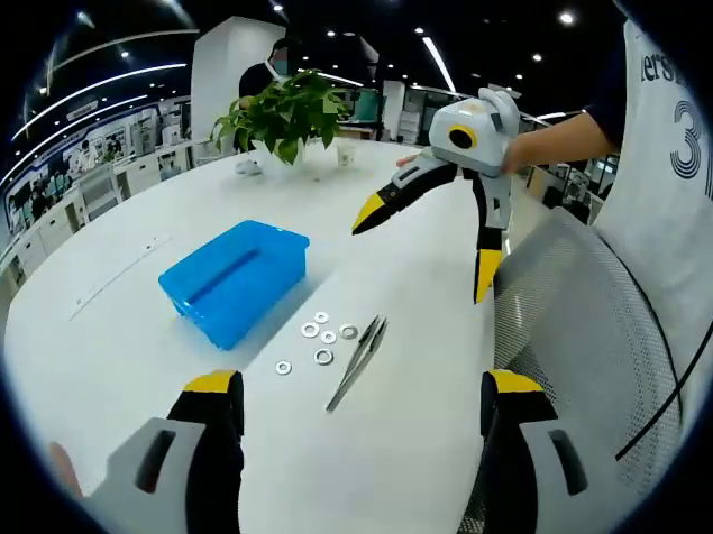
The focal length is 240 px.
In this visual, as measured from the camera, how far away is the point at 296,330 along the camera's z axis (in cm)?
23.6

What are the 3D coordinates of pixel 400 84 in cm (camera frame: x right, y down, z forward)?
(117.3, -498.6, 497.6)

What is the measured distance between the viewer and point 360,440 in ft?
0.490

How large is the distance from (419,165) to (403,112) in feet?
22.147

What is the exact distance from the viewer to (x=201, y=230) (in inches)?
15.36

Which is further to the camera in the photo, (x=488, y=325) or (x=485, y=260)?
(x=488, y=325)

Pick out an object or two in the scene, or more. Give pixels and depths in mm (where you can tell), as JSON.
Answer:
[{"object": "grey mesh chair", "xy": [581, 323]}, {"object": "washers", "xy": [328, 337], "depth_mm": 233}]

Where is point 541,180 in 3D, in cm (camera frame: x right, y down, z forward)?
(370.7, -175.8, 343.2)

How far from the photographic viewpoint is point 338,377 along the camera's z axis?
0.645 ft

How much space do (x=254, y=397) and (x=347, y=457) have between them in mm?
93

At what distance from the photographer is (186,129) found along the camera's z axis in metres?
2.481

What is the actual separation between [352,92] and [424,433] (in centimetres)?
595.6

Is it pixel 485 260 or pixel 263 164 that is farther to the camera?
pixel 263 164

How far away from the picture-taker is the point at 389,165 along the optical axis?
3.000 feet

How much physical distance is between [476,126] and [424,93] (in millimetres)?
6819

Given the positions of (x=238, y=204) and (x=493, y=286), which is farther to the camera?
(x=238, y=204)

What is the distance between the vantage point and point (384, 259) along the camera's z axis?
0.353 meters

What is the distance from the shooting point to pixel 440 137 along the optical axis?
181 millimetres
